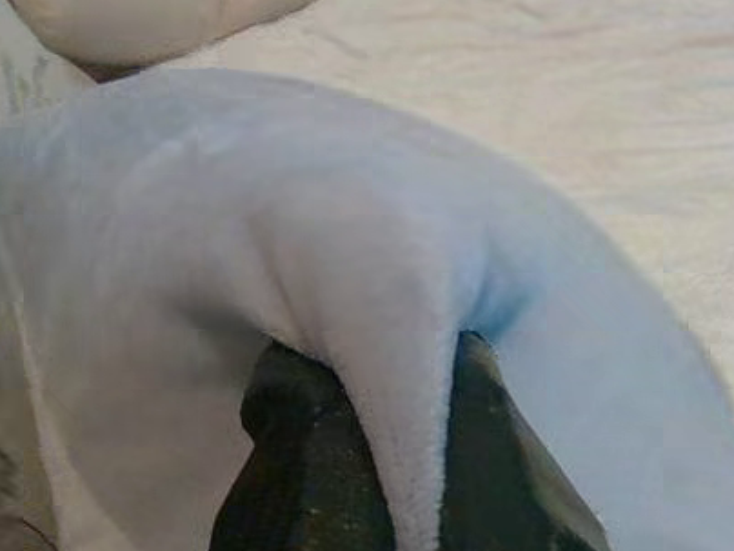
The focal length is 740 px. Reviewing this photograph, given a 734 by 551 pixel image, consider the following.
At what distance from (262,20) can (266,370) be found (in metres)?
0.973

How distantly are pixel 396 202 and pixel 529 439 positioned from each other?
0.032 meters

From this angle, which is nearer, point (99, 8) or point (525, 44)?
point (525, 44)

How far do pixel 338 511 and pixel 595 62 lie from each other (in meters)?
0.672

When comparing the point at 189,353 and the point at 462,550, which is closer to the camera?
the point at 462,550

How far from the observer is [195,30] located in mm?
951

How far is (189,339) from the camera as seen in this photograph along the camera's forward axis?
117mm

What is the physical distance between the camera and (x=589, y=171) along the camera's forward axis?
54.8 centimetres

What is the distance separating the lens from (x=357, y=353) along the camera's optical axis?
2.85 inches

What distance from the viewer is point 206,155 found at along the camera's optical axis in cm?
13.5

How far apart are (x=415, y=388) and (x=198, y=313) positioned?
5.2 centimetres

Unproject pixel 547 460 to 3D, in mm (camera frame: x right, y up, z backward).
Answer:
(16, -17, -68)

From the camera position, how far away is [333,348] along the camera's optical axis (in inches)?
2.96

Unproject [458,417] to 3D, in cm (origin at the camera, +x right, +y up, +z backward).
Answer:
(0.8, -1.3, -6.9)

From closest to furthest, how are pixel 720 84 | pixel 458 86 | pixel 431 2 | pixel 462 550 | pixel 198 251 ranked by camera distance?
1. pixel 462 550
2. pixel 198 251
3. pixel 720 84
4. pixel 458 86
5. pixel 431 2

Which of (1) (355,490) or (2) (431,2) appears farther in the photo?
(2) (431,2)

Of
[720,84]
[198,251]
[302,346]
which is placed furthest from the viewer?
[720,84]

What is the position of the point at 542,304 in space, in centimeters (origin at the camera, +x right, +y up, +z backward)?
(2.7, -0.5, -11.8)

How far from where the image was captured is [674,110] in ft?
1.898

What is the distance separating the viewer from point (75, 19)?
0.881m

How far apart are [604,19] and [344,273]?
2.383 feet

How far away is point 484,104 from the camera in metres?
0.667
